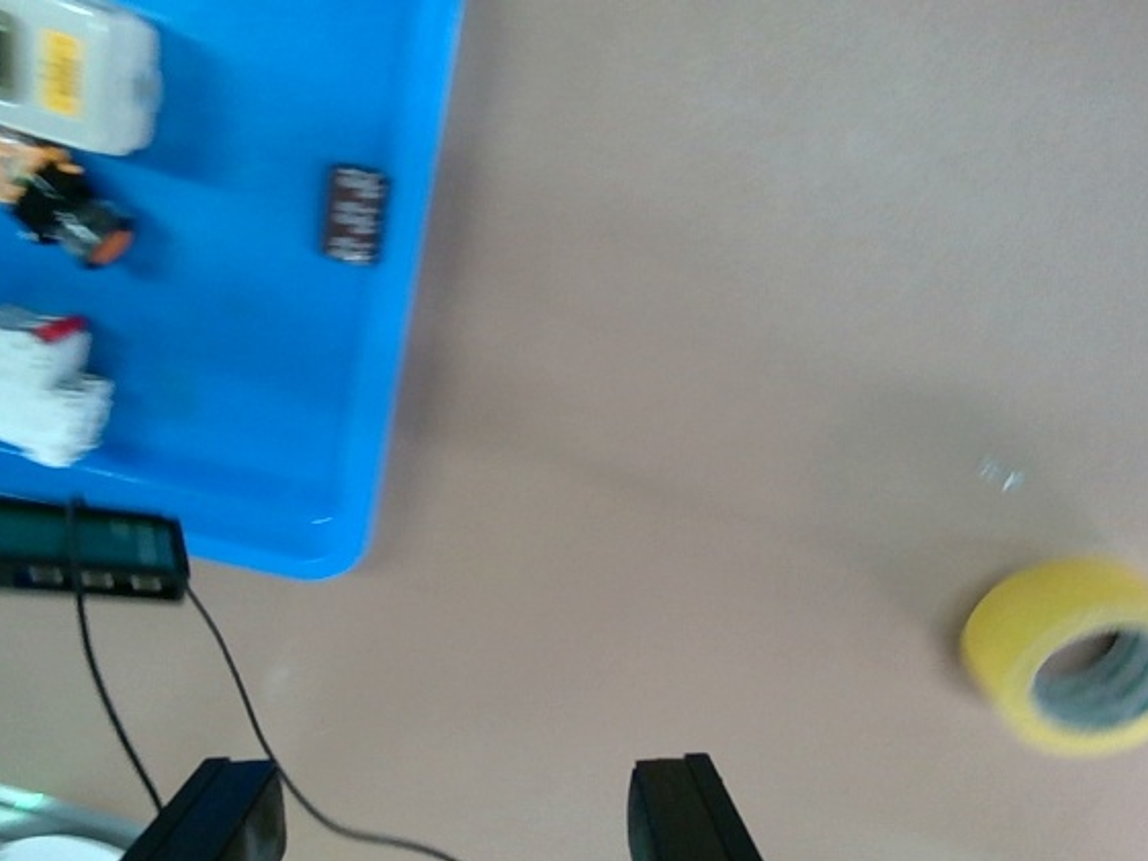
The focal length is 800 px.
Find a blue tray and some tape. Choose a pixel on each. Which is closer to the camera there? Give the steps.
Blue tray: at (248, 348), depth ≈ 42.8 cm
Tape: at (1095, 710), depth ≈ 47.3 cm
Depths: 42.8 < 47.3
Answer: blue tray
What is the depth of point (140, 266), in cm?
41.1
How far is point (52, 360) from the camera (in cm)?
40.5
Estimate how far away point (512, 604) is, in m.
0.494
